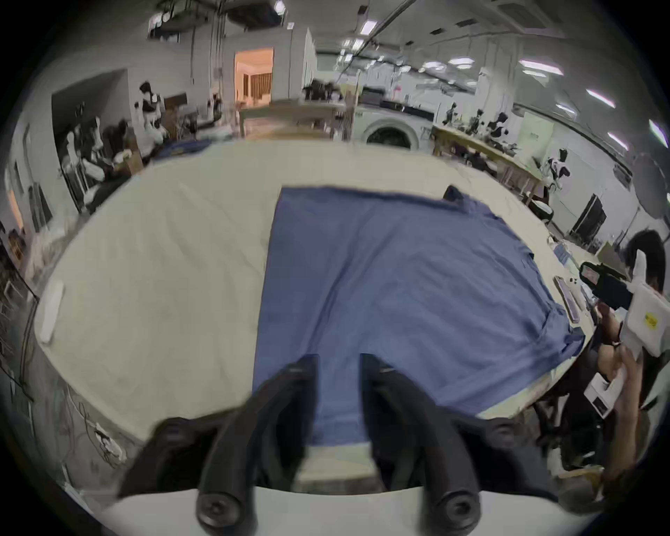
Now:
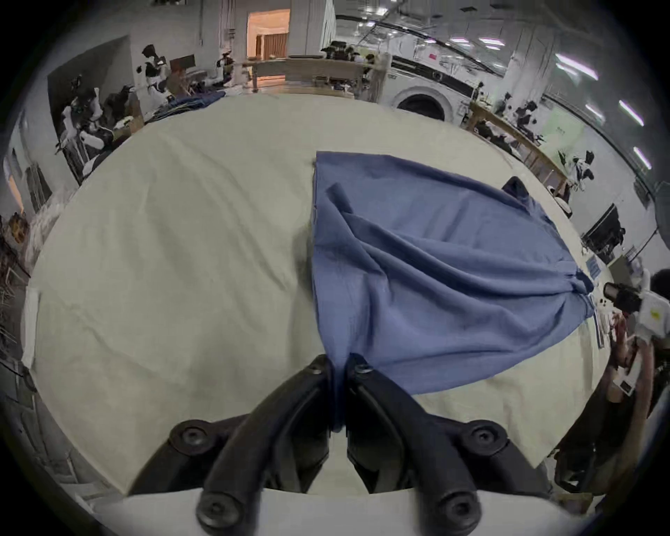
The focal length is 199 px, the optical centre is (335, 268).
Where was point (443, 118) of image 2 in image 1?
[409, 145]
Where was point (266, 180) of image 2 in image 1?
[249, 210]
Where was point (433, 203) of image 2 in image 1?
[364, 215]
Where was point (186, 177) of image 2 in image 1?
[194, 208]
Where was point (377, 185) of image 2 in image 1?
[323, 208]
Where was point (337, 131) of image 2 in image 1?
[302, 171]
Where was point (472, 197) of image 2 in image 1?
[403, 206]
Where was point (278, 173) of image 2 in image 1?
[257, 205]
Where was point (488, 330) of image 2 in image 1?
[402, 292]
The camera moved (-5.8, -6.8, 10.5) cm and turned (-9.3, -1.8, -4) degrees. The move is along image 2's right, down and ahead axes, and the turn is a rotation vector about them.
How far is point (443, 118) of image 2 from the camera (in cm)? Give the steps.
Match in image 1: (409, 145)
Lens distortion: too large to triangulate
Estimated depth ≈ 95.4 cm
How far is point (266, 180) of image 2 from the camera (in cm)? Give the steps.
Match in image 1: (249, 210)
Lens distortion: too large to triangulate
Estimated depth ≈ 23.0 cm
